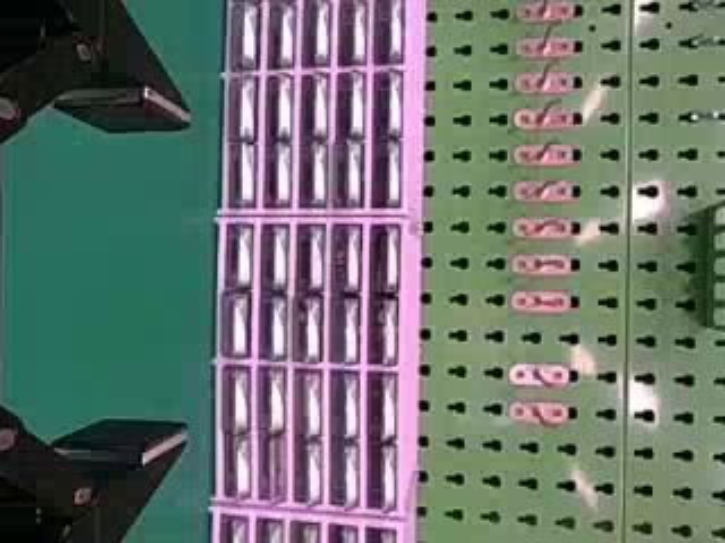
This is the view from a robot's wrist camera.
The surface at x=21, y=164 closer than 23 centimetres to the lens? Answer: nope
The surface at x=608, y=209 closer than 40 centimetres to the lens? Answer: nope
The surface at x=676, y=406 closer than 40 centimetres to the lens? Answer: nope
